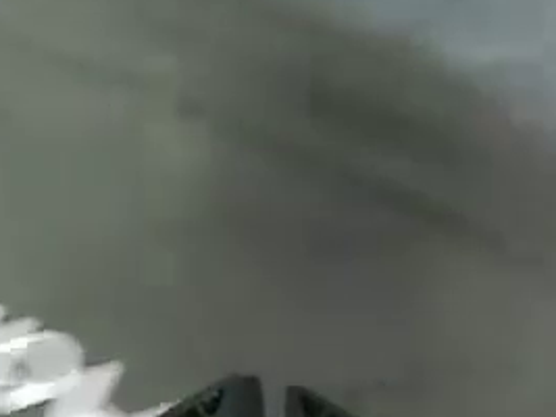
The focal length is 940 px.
the black shirt near (332, 169) camera depth = 205 mm
measured distance the point at (413, 330) to the black shirt near (332, 169) = 41 mm
the point at (413, 330) camera depth = 210 mm
the point at (525, 92) depth from viewpoint = 209 mm
the point at (153, 347) depth (from camera) = 203 mm
